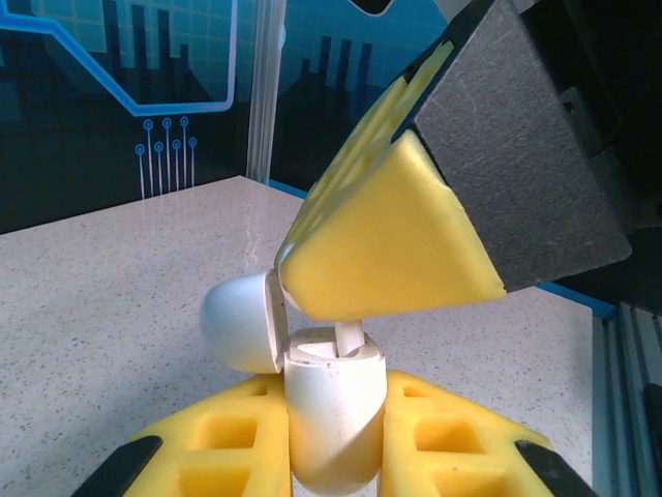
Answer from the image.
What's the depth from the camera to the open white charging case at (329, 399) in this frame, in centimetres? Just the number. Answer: 7.1
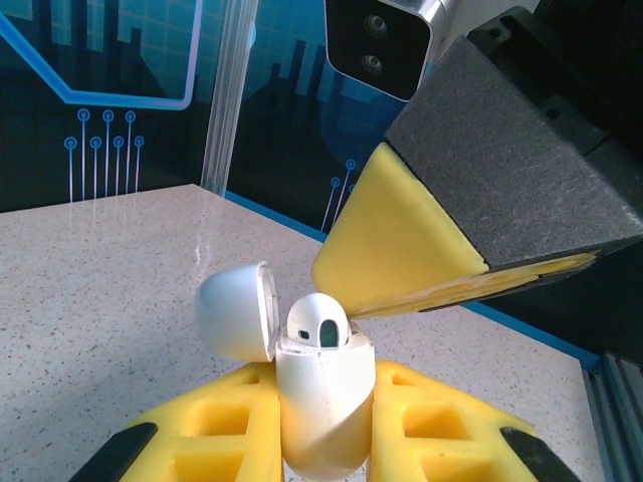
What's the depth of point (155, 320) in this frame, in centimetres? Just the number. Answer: 38.1
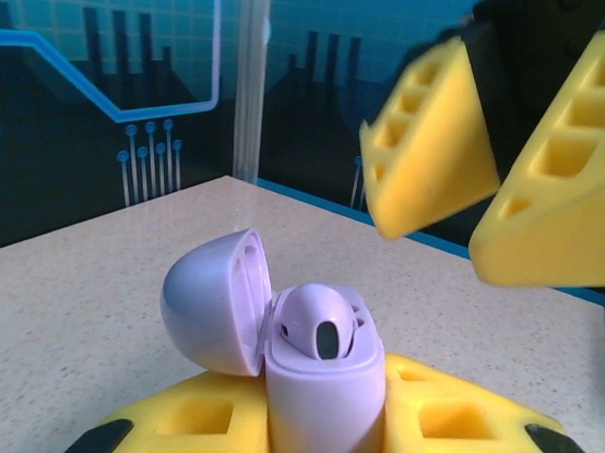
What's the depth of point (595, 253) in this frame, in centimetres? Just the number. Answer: 8.9
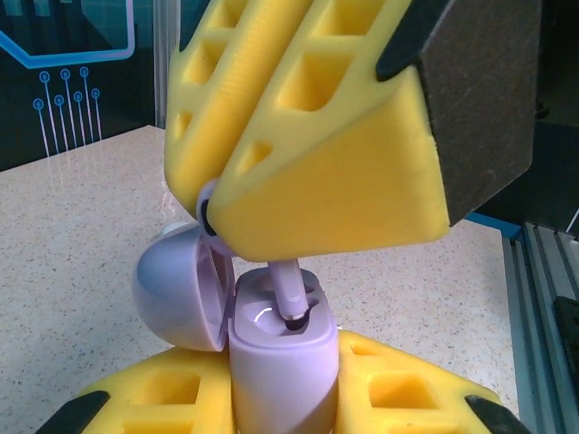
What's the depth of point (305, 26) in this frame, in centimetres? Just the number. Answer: 6.4
